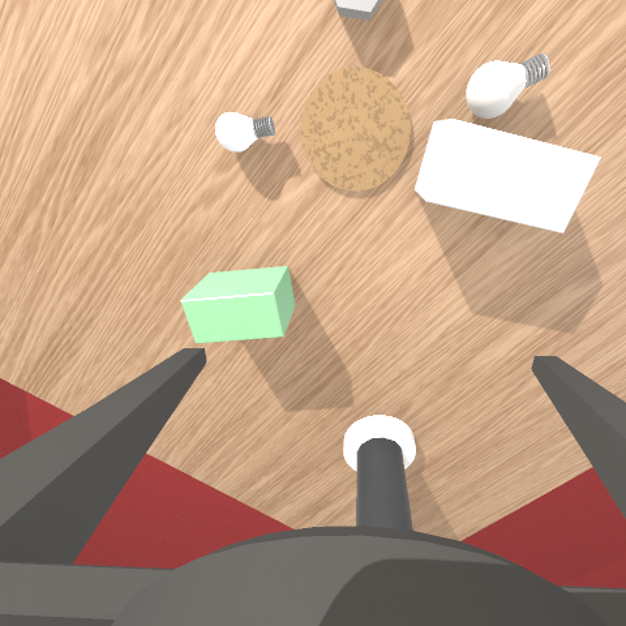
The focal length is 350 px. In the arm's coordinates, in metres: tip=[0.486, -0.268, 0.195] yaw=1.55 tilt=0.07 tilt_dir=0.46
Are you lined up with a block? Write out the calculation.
Block: pixel (240, 305)
Spot straight below the gripper: (361, 216)
Gap right in the picture ≈ -0.099 m
Gap up in the picture ≈ -0.058 m
Picture right, in the arm's axes = (cos(yaw), sin(yaw)) = (cos(1.55), sin(1.55)) = (0.021, 1.000)
Picture up, in the arm's axes = (-sin(yaw), cos(yaw)) = (-1.000, 0.021)
Move = gap right · picture right + gap up · picture up = -0.099 · (0.021, 1.000) + (-0.058) · (-1.000, 0.021) = (0.056, -0.100) m
Goal = tip + move = (0.486, -0.268) + (0.056, -0.100) = (0.542, -0.368) m
Distance to move = √(0.056² + (-0.100)²) = 0.115 m
Lined up (within 0.02 m)? 0.115 ≥ 0.02, so no
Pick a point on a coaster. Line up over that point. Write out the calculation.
Coaster: pixel (355, 128)
Spot straight below the gripper: (361, 216)
Gap right in the picture ≈ -0.004 m
Gap up in the picture ≈ 0.071 m
Picture right, in the arm's axes = (cos(yaw), sin(yaw)) = (cos(1.55), sin(1.55)) = (0.021, 1.000)
Picture up, in the arm's axes = (-sin(yaw), cos(yaw)) = (-1.000, 0.021)
Move = gap right · picture right + gap up · picture up = -0.004 · (0.021, 1.000) + 0.071 · (-1.000, 0.021) = (-0.071, -0.003) m
Goal = tip + move = (0.486, -0.268) + (-0.071, -0.003) = (0.415, -0.271) m
Distance to move = √((-0.071)² + (-0.003)²) = 0.071 m
Lined up to begin with (within 0.02 m)? 0.071 ≥ 0.02, so no
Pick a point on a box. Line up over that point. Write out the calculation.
Box: pixel (504, 175)
Spot straight below the gripper: (361, 216)
Gap right in the picture ≈ 0.098 m
Gap up in the picture ≈ 0.041 m
Picture right, in the arm's axes = (cos(yaw), sin(yaw)) = (cos(1.55), sin(1.55)) = (0.021, 1.000)
Picture up, in the arm's axes = (-sin(yaw), cos(yaw)) = (-1.000, 0.021)
Move = gap right · picture right + gap up · picture up = 0.098 · (0.021, 1.000) + 0.041 · (-1.000, 0.021) = (-0.039, 0.099) m
Goal = tip + move = (0.486, -0.268) + (-0.039, 0.099) = (0.447, -0.169) m
Distance to move = √((-0.039)² + 0.099²) = 0.106 m
Lined up to begin with (within 0.02 m)? 0.106 ≥ 0.02, so no
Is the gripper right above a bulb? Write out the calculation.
Bulb: pixel (241, 131)
Spot straight below the gripper: (361, 216)
Gap right in the picture ≈ -0.090 m
Gap up in the picture ≈ 0.069 m
Picture right, in the arm's axes = (cos(yaw), sin(yaw)) = (cos(1.55), sin(1.55)) = (0.021, 1.000)
Picture up, in the arm's axes = (-sin(yaw), cos(yaw)) = (-1.000, 0.021)
Move = gap right · picture right + gap up · picture up = -0.090 · (0.021, 1.000) + 0.069 · (-1.000, 0.021) = (-0.071, -0.089) m
Goal = tip + move = (0.486, -0.268) + (-0.071, -0.089) = (0.415, -0.357) m
Distance to move = √((-0.071)² + (-0.089)²) = 0.114 m
Lined up (within 0.02 m)? 0.114 ≥ 0.02, so no
